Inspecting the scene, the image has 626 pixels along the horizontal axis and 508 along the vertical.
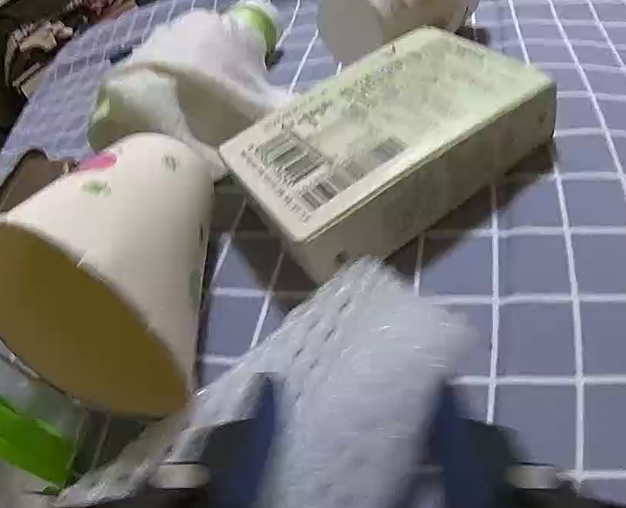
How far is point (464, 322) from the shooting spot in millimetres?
141

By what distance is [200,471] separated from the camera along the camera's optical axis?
78 mm

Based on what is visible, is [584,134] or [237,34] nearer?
[584,134]

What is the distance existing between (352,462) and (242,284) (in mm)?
92

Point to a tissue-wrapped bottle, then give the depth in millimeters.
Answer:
(196, 73), 197 millimeters

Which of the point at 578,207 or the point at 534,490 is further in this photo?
the point at 578,207

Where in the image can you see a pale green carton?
[397, 142]

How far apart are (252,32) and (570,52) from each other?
17.7 centimetres

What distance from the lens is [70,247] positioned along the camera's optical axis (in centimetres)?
10.7

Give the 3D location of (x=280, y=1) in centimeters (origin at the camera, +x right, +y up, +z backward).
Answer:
(-3.0, 20.3, -34.6)

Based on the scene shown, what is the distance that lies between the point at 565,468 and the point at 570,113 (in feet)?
0.501

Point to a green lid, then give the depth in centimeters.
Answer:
(2,430), 12.0 centimeters

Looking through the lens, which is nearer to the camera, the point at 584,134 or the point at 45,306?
the point at 45,306

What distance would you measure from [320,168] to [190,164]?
0.167 ft

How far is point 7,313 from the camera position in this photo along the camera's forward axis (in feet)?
0.388

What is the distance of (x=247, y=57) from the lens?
23.1 centimetres

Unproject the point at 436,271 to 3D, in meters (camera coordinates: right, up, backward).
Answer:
(0.041, -0.006, -0.156)

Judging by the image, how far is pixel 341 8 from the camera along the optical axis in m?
0.214

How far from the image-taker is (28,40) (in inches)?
58.53

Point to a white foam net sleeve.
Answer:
(359, 352)

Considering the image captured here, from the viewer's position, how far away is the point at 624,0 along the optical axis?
22.4 centimetres
